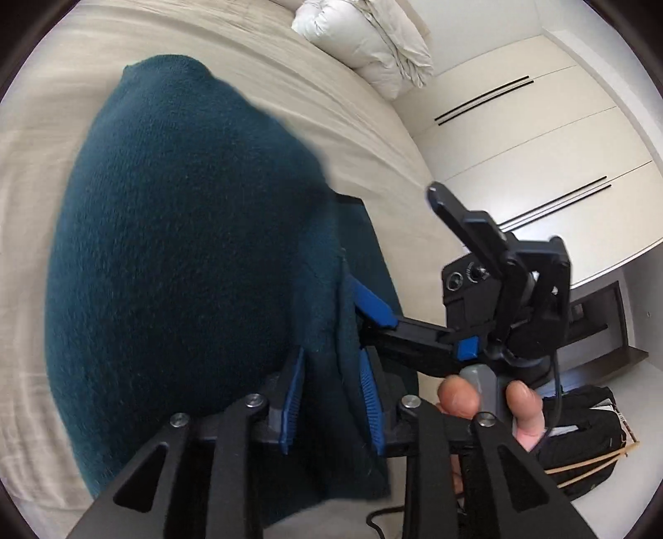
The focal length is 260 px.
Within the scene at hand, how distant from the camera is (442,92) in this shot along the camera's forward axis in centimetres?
148.7

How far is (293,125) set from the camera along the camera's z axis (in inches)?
10.47

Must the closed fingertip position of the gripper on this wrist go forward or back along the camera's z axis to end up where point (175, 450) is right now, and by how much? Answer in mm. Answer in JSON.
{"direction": "back", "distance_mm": 82}

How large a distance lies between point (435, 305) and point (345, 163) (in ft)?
0.856

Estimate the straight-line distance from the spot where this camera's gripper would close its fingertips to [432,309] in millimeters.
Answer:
289

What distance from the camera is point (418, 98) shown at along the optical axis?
5.358 ft

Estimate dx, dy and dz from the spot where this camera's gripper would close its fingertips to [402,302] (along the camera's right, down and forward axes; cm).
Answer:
(8.5, -1.7, 16.9)

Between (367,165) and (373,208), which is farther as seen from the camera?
(367,165)

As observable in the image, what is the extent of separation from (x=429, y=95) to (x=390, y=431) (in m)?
2.366

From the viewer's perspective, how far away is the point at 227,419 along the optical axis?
64 mm

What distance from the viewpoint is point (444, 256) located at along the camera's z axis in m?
0.582

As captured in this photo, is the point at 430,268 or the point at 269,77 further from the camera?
the point at 430,268

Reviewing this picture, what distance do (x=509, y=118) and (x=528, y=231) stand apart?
2.859 ft

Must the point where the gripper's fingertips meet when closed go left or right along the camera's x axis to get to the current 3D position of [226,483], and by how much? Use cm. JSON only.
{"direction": "left", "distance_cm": 2.4}

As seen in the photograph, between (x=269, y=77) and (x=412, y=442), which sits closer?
(x=412, y=442)

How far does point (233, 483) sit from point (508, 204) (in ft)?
5.888

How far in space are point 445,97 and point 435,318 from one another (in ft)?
6.824

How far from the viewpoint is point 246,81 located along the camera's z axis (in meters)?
0.226

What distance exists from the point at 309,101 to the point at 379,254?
0.962ft

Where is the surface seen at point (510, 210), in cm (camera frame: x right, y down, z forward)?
(114.1, -49.4, 128.2)

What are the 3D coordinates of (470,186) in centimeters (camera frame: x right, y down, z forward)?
(94.6, -68.6, 145.7)

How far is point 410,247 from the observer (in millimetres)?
394

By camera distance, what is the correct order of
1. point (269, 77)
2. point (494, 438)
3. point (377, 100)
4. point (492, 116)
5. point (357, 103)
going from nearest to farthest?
point (494, 438), point (269, 77), point (357, 103), point (377, 100), point (492, 116)

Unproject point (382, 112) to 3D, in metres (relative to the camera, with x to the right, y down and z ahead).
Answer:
(0.183, -0.645, 0.769)

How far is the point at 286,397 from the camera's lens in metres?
0.078

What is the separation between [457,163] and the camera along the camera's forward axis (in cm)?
150.6

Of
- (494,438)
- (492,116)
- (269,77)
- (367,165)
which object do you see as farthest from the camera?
(492,116)
